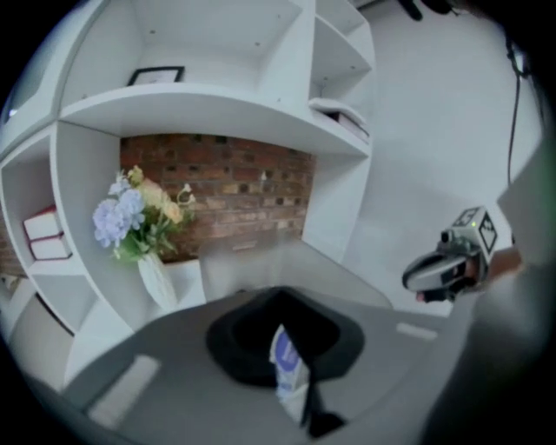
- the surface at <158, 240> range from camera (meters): 0.239
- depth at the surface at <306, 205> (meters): 0.685
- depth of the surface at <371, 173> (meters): 0.346
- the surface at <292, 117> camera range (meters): 0.192
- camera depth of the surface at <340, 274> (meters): 0.260
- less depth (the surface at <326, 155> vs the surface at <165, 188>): surface at <165, 188>
